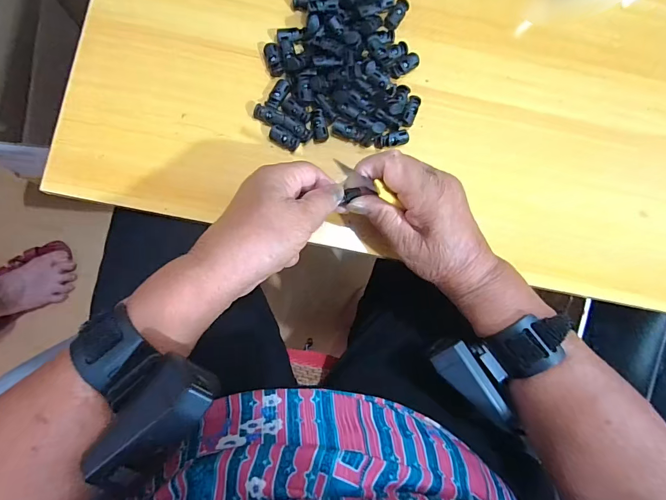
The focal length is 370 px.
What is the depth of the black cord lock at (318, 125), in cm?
33.3
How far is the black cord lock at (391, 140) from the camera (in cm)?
33.6
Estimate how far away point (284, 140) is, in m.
0.328
